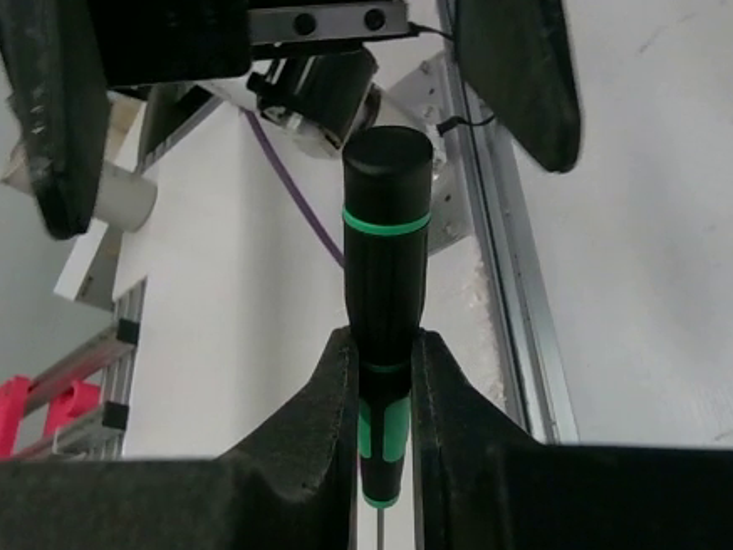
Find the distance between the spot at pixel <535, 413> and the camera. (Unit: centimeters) 41.1 cm
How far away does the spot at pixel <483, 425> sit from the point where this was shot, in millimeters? 88 mm
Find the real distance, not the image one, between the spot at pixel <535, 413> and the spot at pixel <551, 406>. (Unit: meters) 0.011 m
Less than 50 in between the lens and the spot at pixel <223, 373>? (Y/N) Y
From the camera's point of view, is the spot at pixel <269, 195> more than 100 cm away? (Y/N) N
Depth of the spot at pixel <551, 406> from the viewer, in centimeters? 40.6 cm
